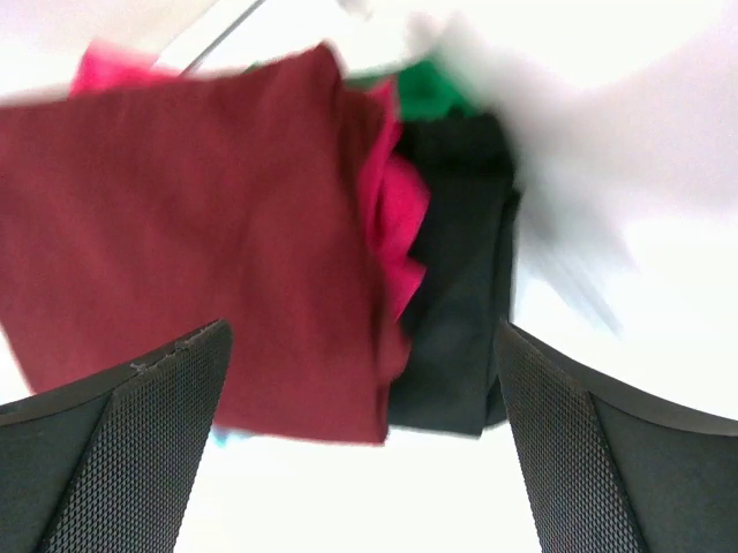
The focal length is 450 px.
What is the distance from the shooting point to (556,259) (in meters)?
0.309

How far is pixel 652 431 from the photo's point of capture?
6.5 centimetres

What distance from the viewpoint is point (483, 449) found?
0.326 meters

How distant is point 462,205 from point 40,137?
213 millimetres

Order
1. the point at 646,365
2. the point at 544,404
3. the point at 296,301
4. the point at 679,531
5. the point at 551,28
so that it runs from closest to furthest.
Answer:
the point at 679,531 < the point at 544,404 < the point at 296,301 < the point at 551,28 < the point at 646,365

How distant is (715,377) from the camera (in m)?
0.266

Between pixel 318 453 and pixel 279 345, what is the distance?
161mm

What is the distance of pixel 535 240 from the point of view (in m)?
0.310

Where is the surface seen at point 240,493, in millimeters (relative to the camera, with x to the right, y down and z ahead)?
(-111, 176, 358)

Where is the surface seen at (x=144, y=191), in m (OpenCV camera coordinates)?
(-0.116, -0.040, 0.223)

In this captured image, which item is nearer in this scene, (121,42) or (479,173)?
(479,173)

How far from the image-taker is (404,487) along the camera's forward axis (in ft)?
1.105

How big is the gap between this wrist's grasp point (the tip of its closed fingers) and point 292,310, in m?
0.078

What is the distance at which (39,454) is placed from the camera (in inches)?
2.63

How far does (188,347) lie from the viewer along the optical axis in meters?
0.118

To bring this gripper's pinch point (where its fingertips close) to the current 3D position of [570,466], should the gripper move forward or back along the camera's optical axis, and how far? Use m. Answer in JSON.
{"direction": "back", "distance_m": 0.058}

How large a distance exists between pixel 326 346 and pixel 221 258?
0.067 m

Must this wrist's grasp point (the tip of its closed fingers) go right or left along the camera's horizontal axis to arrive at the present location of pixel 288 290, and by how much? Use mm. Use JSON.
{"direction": "left", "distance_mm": 38}

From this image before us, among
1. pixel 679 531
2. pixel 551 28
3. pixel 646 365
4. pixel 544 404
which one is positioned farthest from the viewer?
pixel 646 365

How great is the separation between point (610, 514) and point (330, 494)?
31.0 centimetres

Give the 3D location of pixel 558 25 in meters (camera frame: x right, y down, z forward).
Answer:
(0.100, -0.138, 0.250)

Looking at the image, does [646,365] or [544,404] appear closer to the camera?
[544,404]

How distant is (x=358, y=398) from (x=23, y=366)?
7.14 inches

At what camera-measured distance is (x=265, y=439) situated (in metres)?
0.353

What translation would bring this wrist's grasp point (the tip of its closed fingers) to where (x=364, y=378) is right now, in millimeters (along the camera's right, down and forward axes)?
(-1, 32, 72)

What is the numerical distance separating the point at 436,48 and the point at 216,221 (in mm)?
190

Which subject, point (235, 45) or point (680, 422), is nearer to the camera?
point (680, 422)
